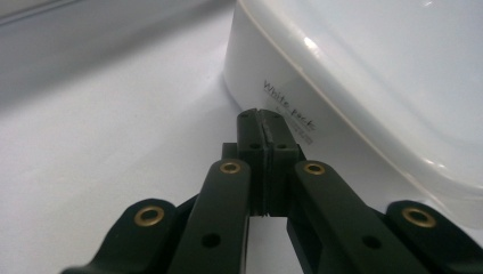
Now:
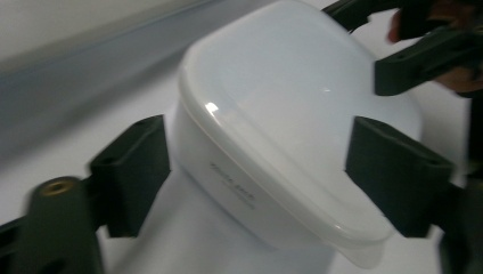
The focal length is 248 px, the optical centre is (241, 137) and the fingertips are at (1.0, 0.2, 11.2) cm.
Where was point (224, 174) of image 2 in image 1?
[280, 96]
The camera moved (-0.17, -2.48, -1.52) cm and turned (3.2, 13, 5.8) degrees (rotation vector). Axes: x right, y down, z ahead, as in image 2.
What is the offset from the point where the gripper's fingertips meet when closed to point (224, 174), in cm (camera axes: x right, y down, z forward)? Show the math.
In image 1: (280, 96)
Lens distortion: small
With the camera's turn undone = (280, 96) rotated by (-3.2, -13, -5.8) degrees = (220, 110)
Disparity in y = 110 - 174 = -64 px
Pixels from centre = 110 - 137 = -27 px
Depth = (focal length × move down - pixels from centre × move ahead) / disparity = (248 × (-2.48) - (-27) × (-1.52)) / (-64) = (-615.04 - 41.04) / (-64) = -656.08 / (-64) = 10.3 cm
Right of the camera = (x - centre x) × depth / focal length = (224 - 241) × 10.3 / 248 = -0.7 cm
Down from the camera = (y - centre y) × depth / focal length = (174 - 137) × 10.3 / 248 = 1.5 cm
From the fingertips = (right, down, depth) - fingertips = (-0.7, 1.5, 10.3) - (1.0, 0.2, 11.2) = (-1.7, 1.3, -0.9) cm
Would closing now pinch that exact spot? yes
